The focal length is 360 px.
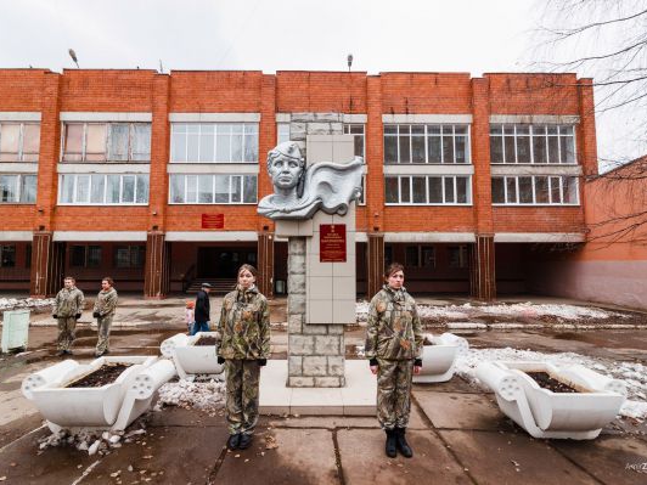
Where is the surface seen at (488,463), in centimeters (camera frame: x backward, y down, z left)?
(-370, 227, -169)

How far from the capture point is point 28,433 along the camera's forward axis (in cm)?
422

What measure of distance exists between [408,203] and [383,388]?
1767cm

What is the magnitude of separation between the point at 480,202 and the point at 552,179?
15.3 ft

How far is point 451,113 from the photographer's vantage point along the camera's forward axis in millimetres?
20723

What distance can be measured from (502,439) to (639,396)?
313cm

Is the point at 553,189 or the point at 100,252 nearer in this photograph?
the point at 553,189

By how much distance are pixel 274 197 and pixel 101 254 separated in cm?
2443

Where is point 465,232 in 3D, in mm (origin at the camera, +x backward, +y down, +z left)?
(-20342, -547, -7989)

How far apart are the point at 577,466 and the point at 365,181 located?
17584 millimetres

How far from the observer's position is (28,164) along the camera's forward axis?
777 inches

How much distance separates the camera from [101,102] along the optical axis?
65.8 feet

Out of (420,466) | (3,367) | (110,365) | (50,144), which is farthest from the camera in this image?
(50,144)

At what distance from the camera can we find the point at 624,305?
17436mm

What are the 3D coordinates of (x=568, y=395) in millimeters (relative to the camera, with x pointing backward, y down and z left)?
(-3958, 1674, -2676)

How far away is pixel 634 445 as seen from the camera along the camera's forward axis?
413 cm

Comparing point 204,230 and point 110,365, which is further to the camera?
point 204,230

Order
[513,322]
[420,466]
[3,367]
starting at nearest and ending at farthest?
[420,466]
[3,367]
[513,322]

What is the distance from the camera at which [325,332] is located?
5681mm

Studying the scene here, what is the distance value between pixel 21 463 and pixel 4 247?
28369mm

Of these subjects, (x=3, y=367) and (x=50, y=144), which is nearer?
(x=3, y=367)

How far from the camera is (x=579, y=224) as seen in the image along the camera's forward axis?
1960 cm

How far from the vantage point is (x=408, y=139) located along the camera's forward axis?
2090 centimetres
